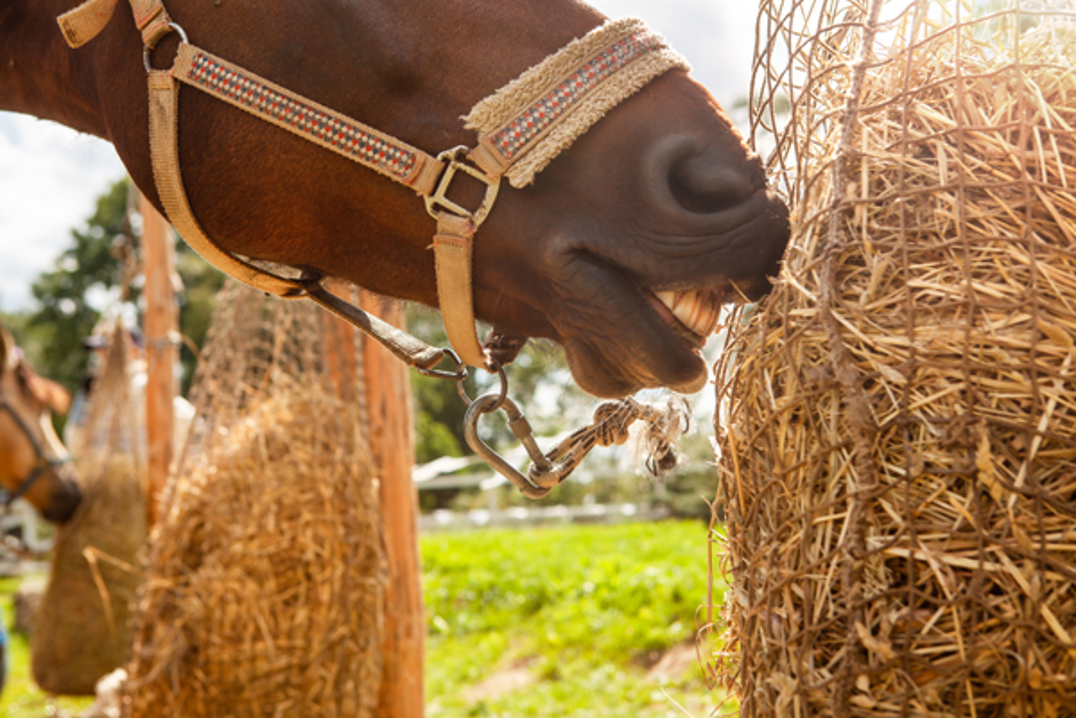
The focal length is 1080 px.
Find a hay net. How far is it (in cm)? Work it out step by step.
Position in the image: (95, 542)
Endpoints: (74, 693), (121, 323)
Size in the image = sqrt((121 - 74)^2 + (693 - 323)^2) = 373 px
True size: about 81.2 cm
Distance from the camera = focal length * true size / size in the image = 1080 * 81.2 / 373 = 235.1 cm
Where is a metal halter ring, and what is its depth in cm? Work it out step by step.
Position in the image: (447, 180)
Endpoints: (445, 151), (477, 227)
Size in the image = sqrt((477 - 445)^2 + (227 - 151)^2) = 82 px
True size: about 7.0 cm
Distance from the camera = focal length * true size / size in the image = 1080 * 7.0 / 82 = 92.2 cm
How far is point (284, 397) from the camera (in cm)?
154.7
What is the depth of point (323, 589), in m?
1.42
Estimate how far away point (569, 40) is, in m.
0.92
